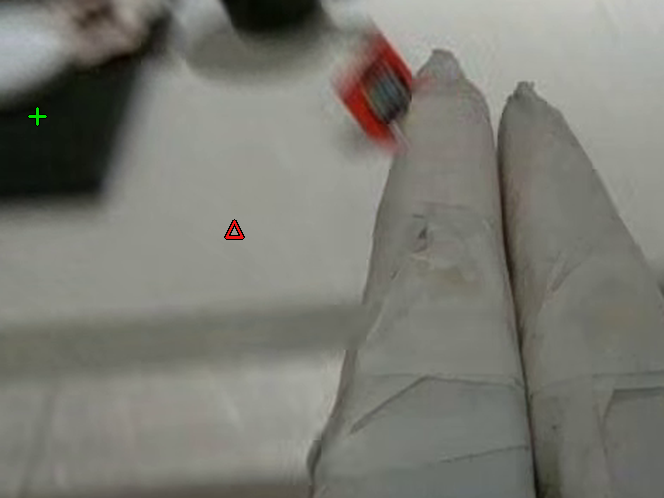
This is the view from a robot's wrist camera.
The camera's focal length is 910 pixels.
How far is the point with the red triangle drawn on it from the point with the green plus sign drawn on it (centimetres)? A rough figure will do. approx. 16 cm
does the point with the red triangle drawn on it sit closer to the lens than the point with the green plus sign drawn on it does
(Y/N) Y
